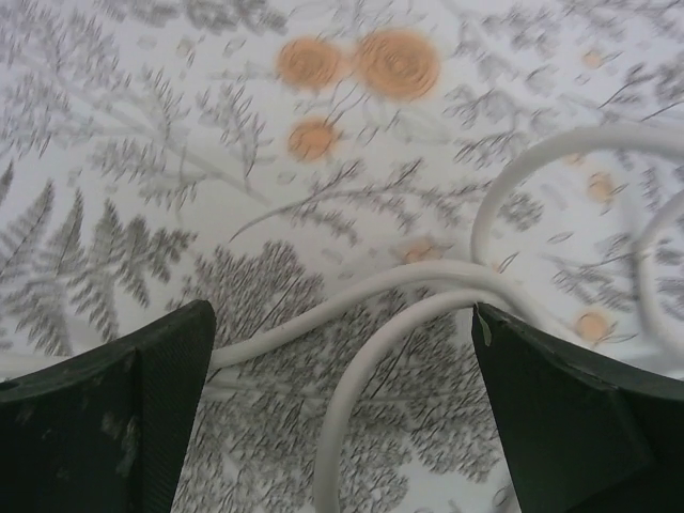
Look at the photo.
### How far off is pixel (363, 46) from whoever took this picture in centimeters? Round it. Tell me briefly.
That's 20 centimetres.

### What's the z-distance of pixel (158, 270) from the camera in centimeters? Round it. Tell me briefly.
16 centimetres, roughly.

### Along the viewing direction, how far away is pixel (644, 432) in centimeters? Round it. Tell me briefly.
The depth is 6 centimetres.

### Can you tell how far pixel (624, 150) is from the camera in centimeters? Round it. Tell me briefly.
That's 19 centimetres.

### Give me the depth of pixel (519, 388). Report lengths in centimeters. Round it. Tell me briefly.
It's about 11 centimetres away.

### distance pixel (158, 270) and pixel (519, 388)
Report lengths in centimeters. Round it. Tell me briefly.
Approximately 13 centimetres.

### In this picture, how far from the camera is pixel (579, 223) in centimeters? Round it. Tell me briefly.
About 18 centimetres.

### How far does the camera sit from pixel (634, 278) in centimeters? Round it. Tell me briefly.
About 18 centimetres from the camera.

